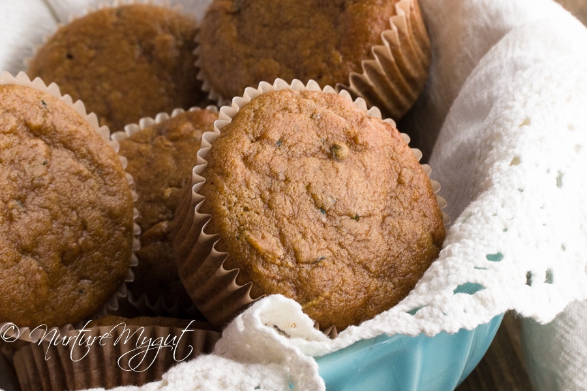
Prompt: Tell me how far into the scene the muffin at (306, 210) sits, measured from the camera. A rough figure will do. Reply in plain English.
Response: Somewhere near 22 cm.

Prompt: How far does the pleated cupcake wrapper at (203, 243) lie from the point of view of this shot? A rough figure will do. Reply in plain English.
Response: It's roughly 22 cm from the lens.

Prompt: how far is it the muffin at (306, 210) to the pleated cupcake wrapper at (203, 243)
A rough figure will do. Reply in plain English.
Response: About 3 cm apart.

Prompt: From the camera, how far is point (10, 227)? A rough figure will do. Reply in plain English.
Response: That's 23 cm.

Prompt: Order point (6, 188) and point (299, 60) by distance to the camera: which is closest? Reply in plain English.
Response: Point (6, 188) is nearer.

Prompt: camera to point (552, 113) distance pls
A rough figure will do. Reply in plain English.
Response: Its depth is about 22 cm.

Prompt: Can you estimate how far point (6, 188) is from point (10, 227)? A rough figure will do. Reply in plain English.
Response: That's roughly 1 cm.

